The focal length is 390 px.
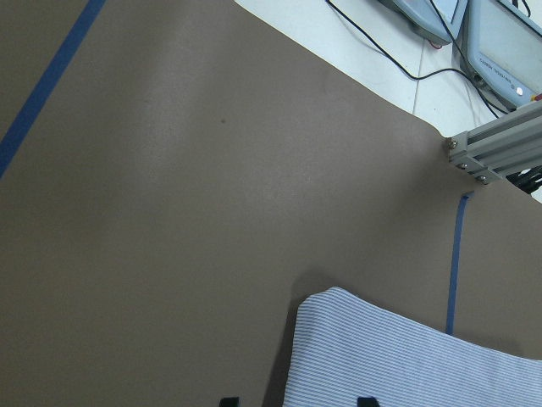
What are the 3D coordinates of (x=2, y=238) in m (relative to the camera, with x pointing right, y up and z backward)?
(-0.159, -0.019, -0.232)

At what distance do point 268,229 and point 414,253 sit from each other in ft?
0.526

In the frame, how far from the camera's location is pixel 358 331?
334 mm

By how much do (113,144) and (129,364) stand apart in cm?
14.7

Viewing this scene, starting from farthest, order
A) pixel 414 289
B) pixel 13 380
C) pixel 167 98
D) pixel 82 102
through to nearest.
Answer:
pixel 414 289, pixel 167 98, pixel 82 102, pixel 13 380

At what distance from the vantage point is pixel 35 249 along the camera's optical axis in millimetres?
239

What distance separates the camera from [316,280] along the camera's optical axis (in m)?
0.327

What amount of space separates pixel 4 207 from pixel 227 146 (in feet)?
0.516

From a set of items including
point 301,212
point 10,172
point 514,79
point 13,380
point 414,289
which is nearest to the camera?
point 13,380

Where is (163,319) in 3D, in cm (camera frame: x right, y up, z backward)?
(-7.2, -7.6, -26.4)

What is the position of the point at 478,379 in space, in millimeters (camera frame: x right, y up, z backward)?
(201, -169, -382)

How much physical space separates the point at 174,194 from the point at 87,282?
0.082m

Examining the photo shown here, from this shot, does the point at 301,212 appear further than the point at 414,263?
No

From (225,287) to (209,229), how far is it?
0.044m

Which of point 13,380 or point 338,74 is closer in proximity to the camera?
point 13,380

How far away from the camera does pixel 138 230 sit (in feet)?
0.886

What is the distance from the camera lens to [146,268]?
0.267m

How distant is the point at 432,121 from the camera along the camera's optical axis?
0.620m

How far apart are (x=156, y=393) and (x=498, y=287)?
37.4cm

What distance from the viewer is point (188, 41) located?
0.323 metres

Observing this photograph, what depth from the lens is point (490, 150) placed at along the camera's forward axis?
40.3 cm

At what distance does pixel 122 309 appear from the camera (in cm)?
25.3

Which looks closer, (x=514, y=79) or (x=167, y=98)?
(x=167, y=98)
